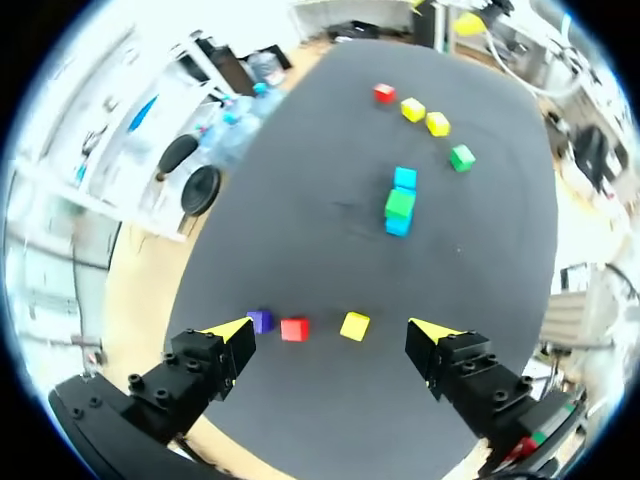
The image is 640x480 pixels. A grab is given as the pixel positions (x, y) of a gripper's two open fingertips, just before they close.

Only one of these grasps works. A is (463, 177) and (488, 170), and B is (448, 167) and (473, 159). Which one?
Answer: B

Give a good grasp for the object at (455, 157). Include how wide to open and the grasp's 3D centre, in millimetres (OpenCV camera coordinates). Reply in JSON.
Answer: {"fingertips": [[441, 150], [471, 179]], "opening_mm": 73, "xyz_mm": [215, -136, 292]}

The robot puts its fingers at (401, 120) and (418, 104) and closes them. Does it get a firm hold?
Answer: Yes

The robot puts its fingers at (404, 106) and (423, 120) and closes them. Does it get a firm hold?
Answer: Yes

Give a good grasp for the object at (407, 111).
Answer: [[397, 118], [430, 113]]

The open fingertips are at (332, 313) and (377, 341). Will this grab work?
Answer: Yes

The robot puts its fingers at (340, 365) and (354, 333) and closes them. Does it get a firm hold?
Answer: No

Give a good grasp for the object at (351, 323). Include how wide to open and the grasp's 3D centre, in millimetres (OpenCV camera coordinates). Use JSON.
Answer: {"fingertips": [[339, 318], [373, 330]], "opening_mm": 50, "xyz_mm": [36, 110, 273]}

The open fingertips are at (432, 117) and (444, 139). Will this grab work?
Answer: Yes

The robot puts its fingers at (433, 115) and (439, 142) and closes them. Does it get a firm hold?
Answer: Yes

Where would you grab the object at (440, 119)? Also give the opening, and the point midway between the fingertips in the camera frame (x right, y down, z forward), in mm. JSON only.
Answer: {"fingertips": [[426, 137], [454, 130]], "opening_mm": 69, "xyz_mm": [206, -205, 311]}

